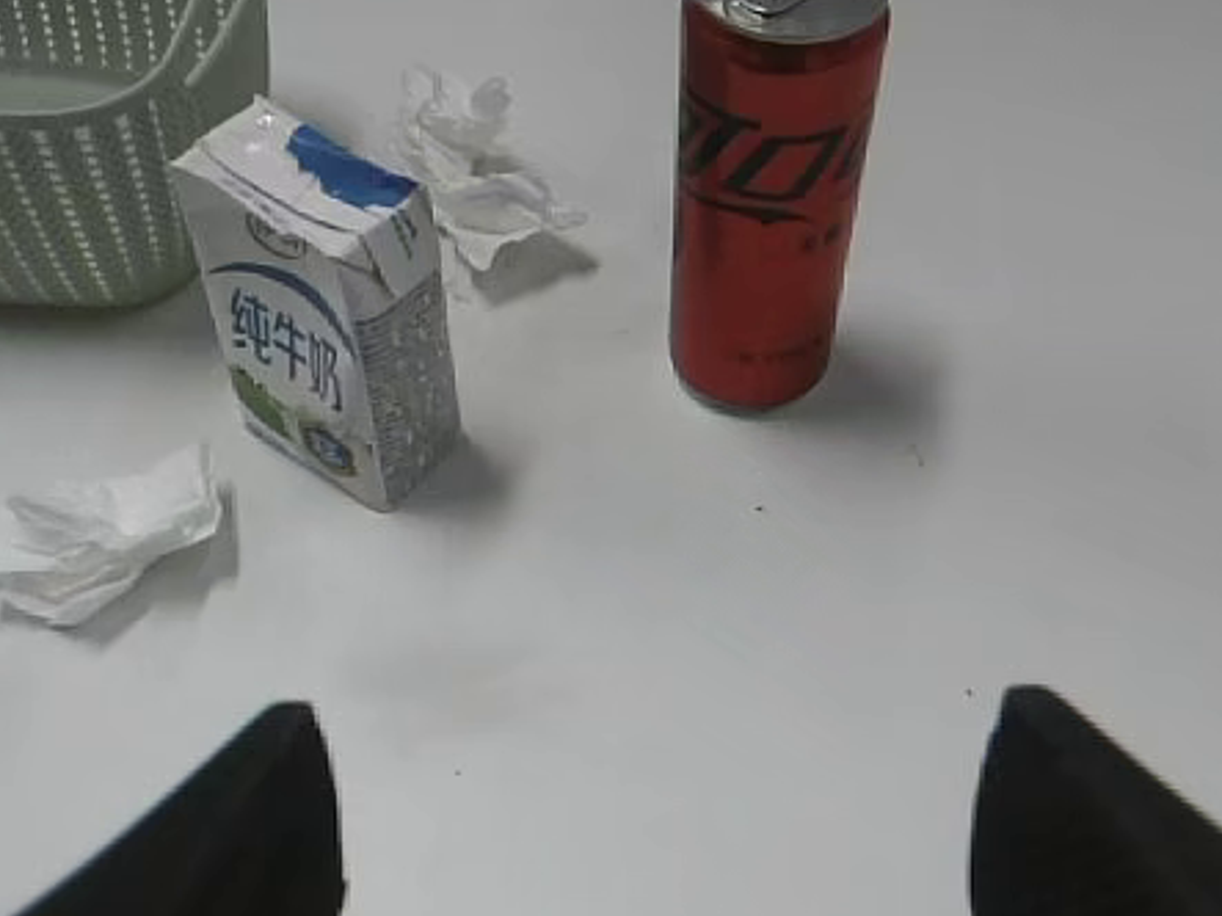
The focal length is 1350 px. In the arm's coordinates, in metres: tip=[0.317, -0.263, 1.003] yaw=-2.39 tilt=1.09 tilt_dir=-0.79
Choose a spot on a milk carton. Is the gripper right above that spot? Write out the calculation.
Milk carton: pixel (321, 302)
Going straight down, the gripper lands: below the image
Offset right in the image ≈ -0.098 m
Offset up in the image ≈ 0.224 m
Image right, in the arm's axes = (cos(yaw), sin(yaw)) = (cos(-2.39), sin(-2.39)) = (-0.731, -0.683)
Image up, in the arm's axes = (-sin(yaw), cos(yaw)) = (0.683, -0.731)
Move = offset right × image right + offset up × image up = -0.098 × (-0.731, -0.683) + 0.224 × (0.683, -0.731) = (0.225, -0.097) m
Goal = tip + move = (0.317, -0.263) + (0.225, -0.097) = (0.542, -0.360) m
Length of the move = √(0.225² + (-0.097)²) = 0.245 m
Lined up (within 0.02 m)? 0.245 ≥ 0.02, so no
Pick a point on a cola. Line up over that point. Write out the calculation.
Cola: pixel (782, 169)
Going straight down, the gripper lands: below the image
Offset right in the image ≈ 0.030 m
Offset up in the image ≈ 0.256 m
Image right, in the arm's axes = (cos(yaw), sin(yaw)) = (cos(-2.39), sin(-2.39)) = (-0.731, -0.683)
Image up, in the arm's axes = (-sin(yaw), cos(yaw)) = (0.683, -0.731)
Move = offset right × image right + offset up × image up = 0.030 × (-0.731, -0.683) + 0.256 × (0.683, -0.731) = (0.153, -0.208) m
Goal = tip + move = (0.317, -0.263) + (0.153, -0.208) = (0.470, -0.471) m
Length of the move = √(0.153² + (-0.208)²) = 0.258 m
Already lined up (within 0.02 m)? 0.258 ≥ 0.02, so no
